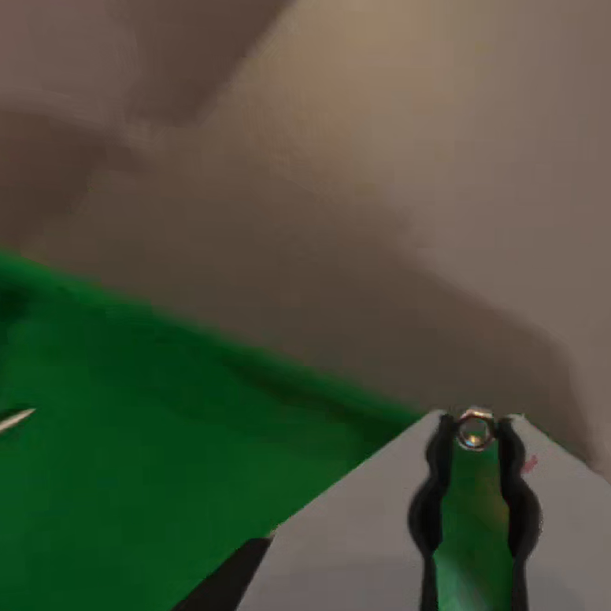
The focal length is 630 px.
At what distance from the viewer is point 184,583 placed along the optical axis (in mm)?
314

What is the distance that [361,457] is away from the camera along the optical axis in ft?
1.000

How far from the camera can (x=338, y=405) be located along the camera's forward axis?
308 mm

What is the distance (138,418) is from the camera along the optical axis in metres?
0.321

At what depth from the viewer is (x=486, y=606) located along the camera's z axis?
0.948ft
